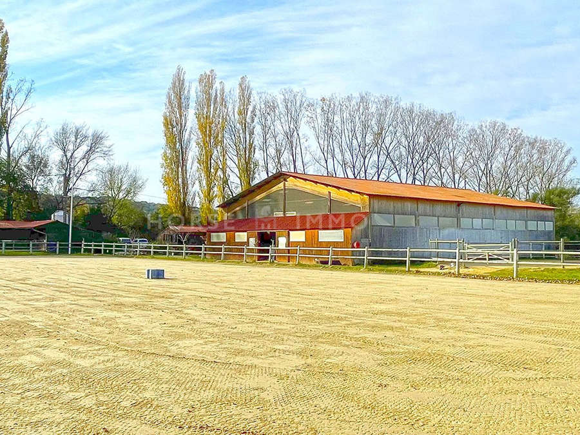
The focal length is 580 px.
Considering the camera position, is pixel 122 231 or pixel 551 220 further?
pixel 122 231

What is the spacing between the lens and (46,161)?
61382 millimetres

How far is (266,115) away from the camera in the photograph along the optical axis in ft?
197

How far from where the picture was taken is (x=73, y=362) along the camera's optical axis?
240 inches

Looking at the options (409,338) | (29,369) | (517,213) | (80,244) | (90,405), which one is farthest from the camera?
(80,244)

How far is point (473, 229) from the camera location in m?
36.5

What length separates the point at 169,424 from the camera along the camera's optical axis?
4218mm

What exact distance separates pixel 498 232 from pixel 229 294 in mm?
28879

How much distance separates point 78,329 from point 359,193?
78.8 feet

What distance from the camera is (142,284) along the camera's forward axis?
16102mm

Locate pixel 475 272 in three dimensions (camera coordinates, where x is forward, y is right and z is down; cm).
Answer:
(2275, 719, 212)

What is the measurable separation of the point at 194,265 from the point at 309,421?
25.7 meters

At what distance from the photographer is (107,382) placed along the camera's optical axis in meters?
5.31

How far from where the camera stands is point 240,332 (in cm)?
805

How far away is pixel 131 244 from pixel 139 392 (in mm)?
38676

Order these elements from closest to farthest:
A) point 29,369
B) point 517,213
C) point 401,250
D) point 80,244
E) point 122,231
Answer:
1. point 29,369
2. point 401,250
3. point 517,213
4. point 80,244
5. point 122,231

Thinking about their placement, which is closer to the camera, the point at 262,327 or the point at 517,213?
the point at 262,327

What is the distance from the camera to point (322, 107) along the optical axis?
6189cm

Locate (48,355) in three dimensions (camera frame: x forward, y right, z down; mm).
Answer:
(6410, -2754, 1570)

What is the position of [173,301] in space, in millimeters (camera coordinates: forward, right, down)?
(11704, -2403, 1734)

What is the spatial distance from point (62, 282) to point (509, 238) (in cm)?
3058

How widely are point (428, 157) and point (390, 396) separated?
201ft

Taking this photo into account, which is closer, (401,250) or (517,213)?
(401,250)
